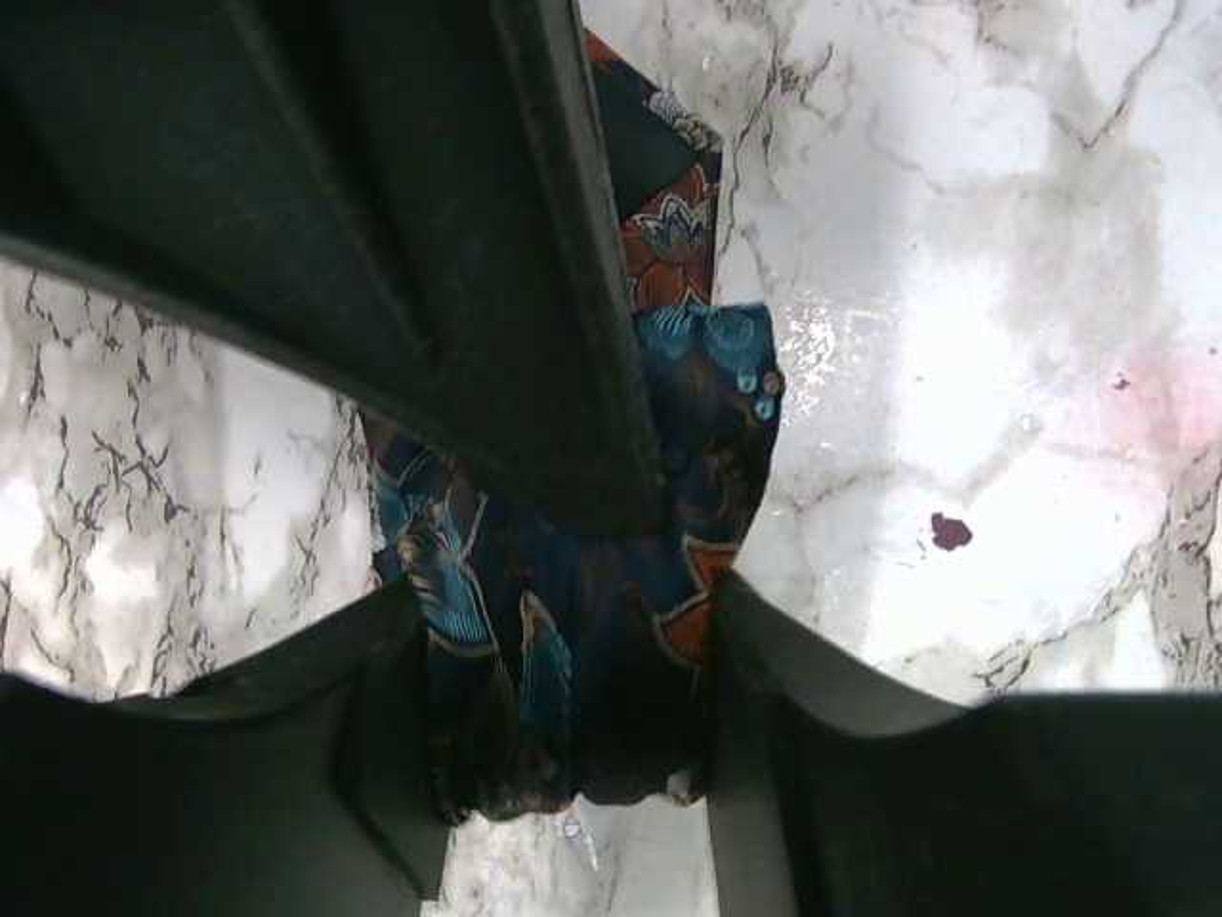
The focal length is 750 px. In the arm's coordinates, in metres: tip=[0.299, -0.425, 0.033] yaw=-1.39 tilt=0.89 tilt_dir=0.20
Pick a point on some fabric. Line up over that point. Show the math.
Fabric: pixel (569, 644)
Going straight down, the gripper lands at: (584, 561)
Gap right in the picture ≈ 0.001 m
Gap up in the picture ≈ -0.006 m
Picture right, in the arm's axes = (cos(yaw), sin(yaw)) = (cos(-1.39), sin(-1.39)) = (0.180, -0.984)
Picture up, in the arm's axes = (-sin(yaw), cos(yaw)) = (0.984, 0.180)
Move = gap right × picture right + gap up × picture up = 0.001 × (0.180, -0.984) + (-0.006) × (0.984, 0.180) = (-0.006, -0.002) m
New position = tip + move = (0.299, -0.425) + (-0.006, -0.002) = (0.293, -0.427) m
Length of the move = √((-0.006)² + (-0.002)²) = 0.006 m
Lined up before the move (within 0.02 m)? 0.006 < 0.02, so yes
